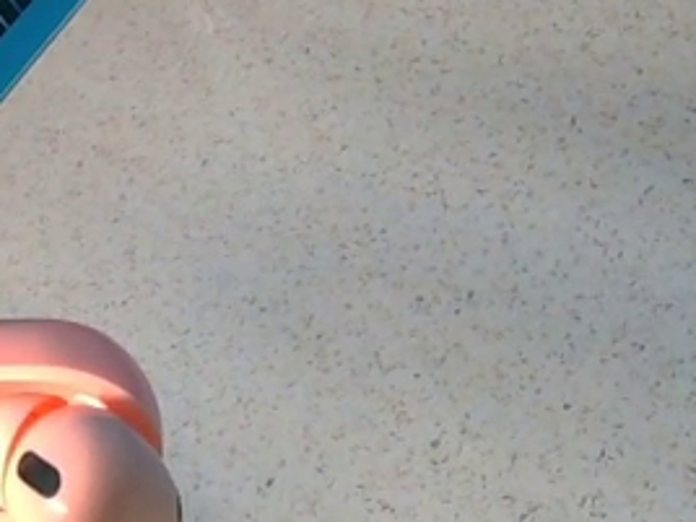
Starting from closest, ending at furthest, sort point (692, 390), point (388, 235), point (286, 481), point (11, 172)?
point (692, 390)
point (286, 481)
point (388, 235)
point (11, 172)

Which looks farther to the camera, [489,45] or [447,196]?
[489,45]

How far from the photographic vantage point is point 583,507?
18.40 inches

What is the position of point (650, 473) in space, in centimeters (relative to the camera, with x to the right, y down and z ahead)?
(12.9, 9.2, 46.8)

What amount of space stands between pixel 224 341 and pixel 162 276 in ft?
0.231

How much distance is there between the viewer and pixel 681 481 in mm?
462

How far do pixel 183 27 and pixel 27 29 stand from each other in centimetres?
16.9

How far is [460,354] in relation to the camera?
529mm

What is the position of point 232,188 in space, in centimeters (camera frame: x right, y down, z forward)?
(-7.4, -4.6, 64.3)

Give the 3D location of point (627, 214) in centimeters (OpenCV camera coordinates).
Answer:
(13.9, -2.4, 54.5)

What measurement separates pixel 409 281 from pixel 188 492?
16.3 cm

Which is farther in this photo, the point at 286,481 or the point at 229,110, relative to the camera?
the point at 229,110

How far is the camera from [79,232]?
663 millimetres

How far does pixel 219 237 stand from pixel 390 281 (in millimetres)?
118

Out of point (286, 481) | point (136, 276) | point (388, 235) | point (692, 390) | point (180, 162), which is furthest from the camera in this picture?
point (180, 162)

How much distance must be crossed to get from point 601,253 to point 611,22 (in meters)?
0.161

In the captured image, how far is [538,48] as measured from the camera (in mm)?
627

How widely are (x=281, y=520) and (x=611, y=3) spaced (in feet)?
1.172

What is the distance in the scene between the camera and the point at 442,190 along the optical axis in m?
0.590

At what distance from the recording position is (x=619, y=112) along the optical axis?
582 mm

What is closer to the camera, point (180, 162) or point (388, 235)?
point (388, 235)

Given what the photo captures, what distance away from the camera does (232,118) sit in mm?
679

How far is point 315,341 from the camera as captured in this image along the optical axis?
559 millimetres
